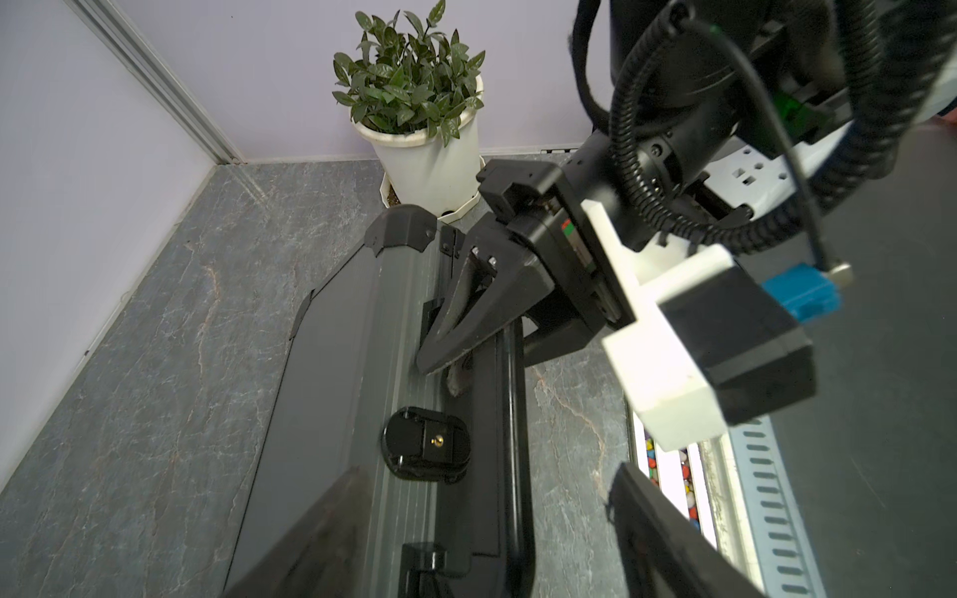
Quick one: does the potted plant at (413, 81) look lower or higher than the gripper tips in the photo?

Higher.

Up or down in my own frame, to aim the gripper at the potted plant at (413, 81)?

Up.

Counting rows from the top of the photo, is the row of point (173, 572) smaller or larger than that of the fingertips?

Larger.

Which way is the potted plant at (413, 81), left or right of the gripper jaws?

Left.

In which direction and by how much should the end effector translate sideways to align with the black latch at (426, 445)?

2.5 cm to the left.

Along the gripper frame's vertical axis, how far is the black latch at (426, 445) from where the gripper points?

3.6 cm down.

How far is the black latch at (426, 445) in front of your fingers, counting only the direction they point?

About 4.3 cm.

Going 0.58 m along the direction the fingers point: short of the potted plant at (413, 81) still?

No.

